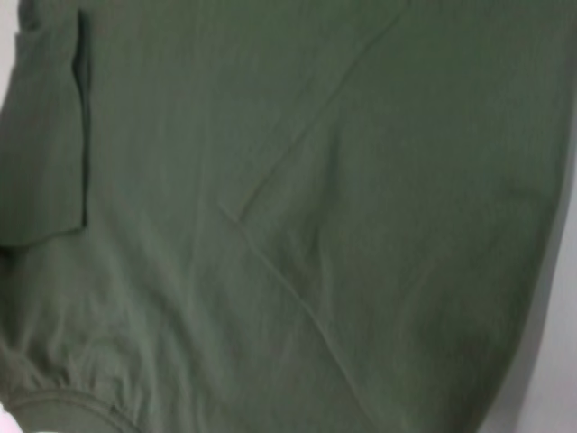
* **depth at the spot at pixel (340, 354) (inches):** 10
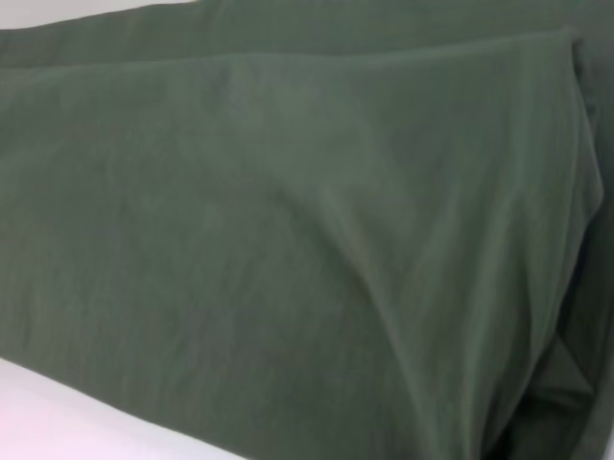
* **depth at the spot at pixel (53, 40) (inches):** 18
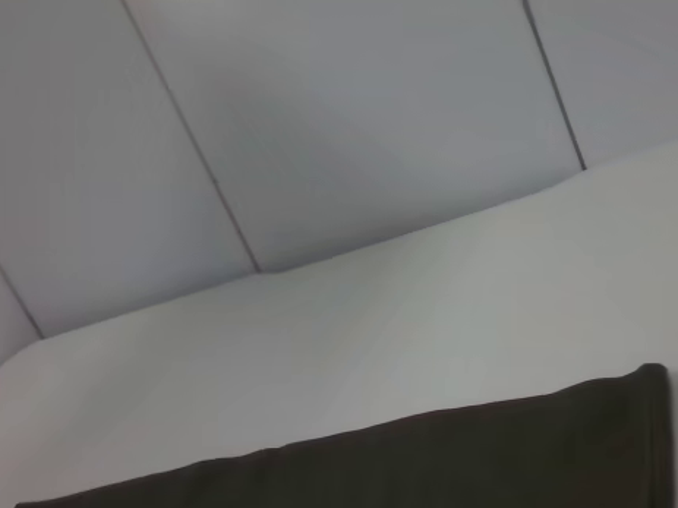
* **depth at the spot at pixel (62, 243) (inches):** 45
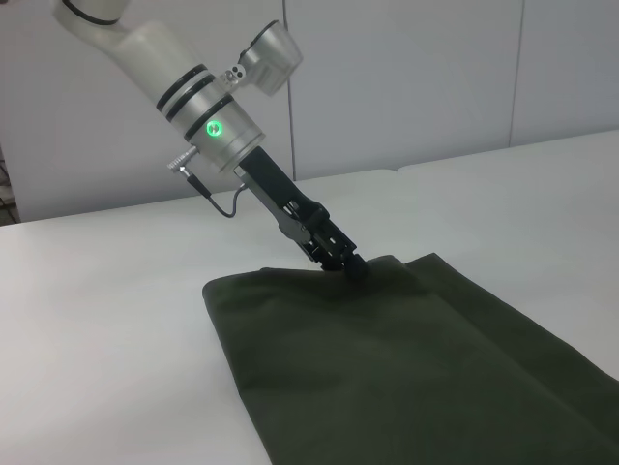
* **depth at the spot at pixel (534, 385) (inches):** 17
